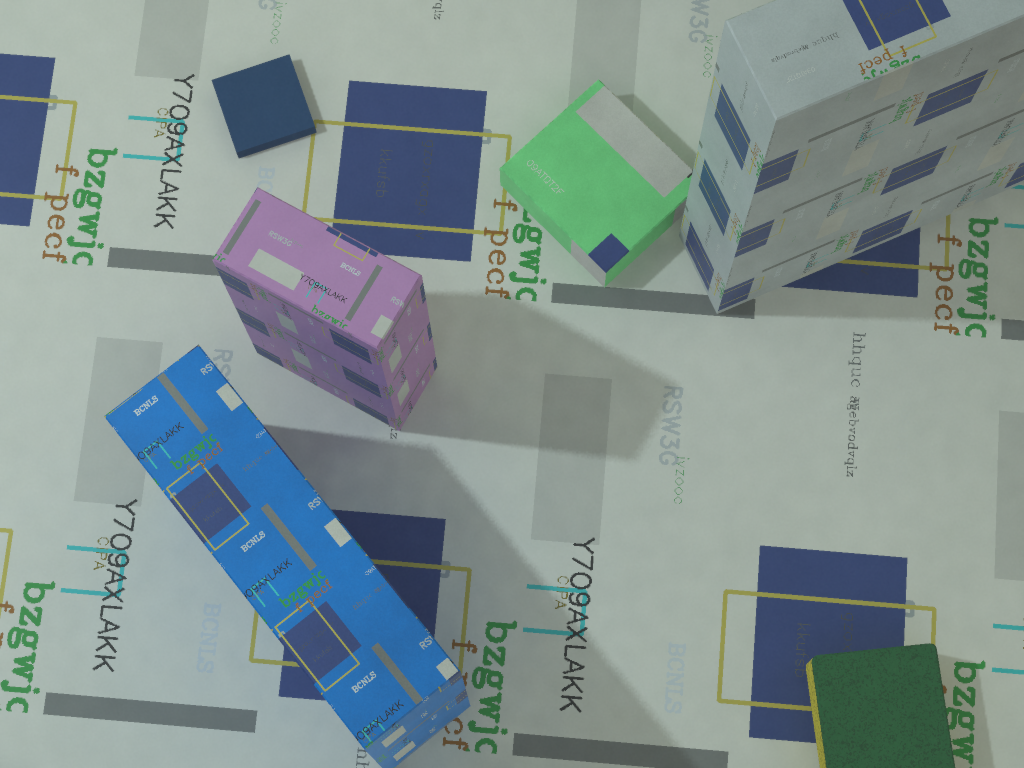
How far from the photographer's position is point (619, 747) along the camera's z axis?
1.093 metres

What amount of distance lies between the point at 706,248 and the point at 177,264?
29.8 cm

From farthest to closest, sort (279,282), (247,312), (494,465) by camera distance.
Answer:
1. (494,465)
2. (247,312)
3. (279,282)

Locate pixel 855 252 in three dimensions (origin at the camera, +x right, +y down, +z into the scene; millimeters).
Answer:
(192, -74, 1155)

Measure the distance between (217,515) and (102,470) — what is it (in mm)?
190

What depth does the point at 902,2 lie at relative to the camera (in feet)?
2.908

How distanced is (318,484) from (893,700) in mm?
328

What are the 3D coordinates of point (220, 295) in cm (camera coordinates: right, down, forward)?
(-16.4, -5.0, 115.8)

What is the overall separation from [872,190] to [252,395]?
356mm

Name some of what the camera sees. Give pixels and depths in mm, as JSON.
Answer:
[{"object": "box", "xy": [292, 558], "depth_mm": 960}]

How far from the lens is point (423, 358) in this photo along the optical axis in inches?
43.08

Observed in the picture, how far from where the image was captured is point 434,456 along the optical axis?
3.719 ft

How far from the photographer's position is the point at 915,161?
102.9cm

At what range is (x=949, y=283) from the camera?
1156 mm

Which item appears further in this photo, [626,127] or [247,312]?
[626,127]

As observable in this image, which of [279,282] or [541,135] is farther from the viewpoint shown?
[541,135]

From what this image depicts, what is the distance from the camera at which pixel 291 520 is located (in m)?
0.965

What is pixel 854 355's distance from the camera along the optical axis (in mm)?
1146
